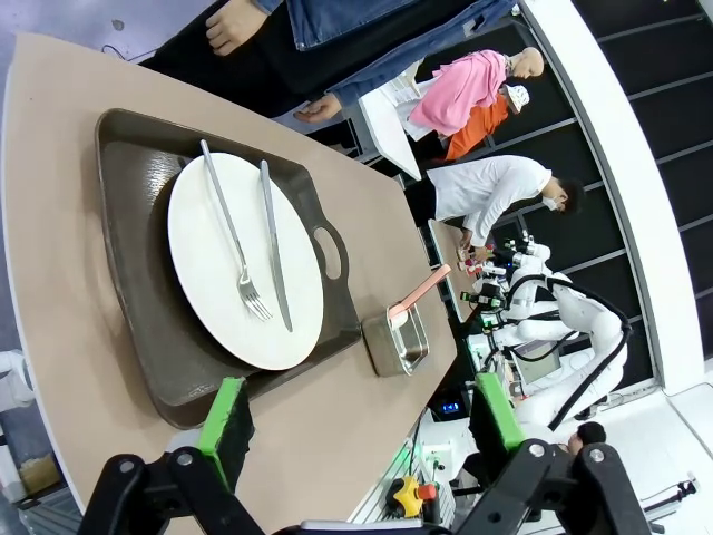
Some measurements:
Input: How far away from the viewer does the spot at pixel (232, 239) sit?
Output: 43.2 cm
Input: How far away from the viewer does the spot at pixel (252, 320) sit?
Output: 42.0 cm
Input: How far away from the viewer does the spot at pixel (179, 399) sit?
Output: 31.4 cm
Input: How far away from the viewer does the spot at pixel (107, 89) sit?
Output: 32.9 cm
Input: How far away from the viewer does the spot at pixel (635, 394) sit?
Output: 393.0 cm
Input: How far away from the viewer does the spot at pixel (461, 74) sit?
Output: 191.8 cm
